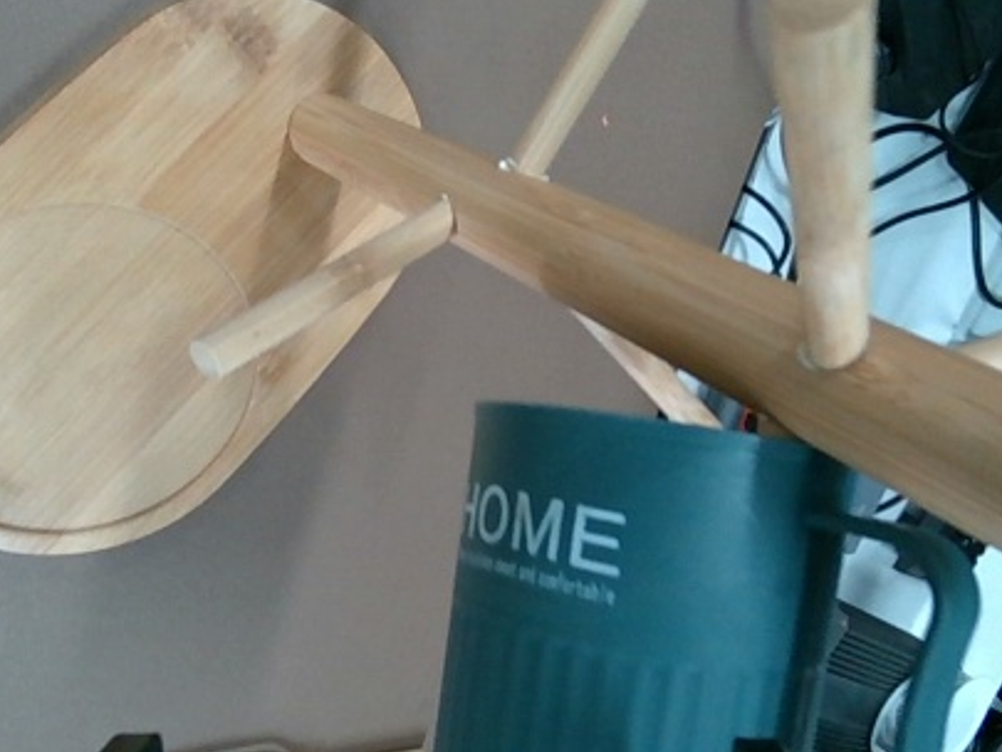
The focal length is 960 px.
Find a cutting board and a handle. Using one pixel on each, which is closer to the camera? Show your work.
Cutting board: at (30, 401), depth ≈ 31.8 cm
Handle: at (822, 1), depth ≈ 9.1 cm
Depths: 9.1 < 31.8
Closer to the camera: handle
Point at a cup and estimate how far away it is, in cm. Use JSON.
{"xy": [651, 562], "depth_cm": 16.7}
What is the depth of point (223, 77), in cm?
30.6
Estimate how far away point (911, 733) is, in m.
0.158
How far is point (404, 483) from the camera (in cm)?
43.8
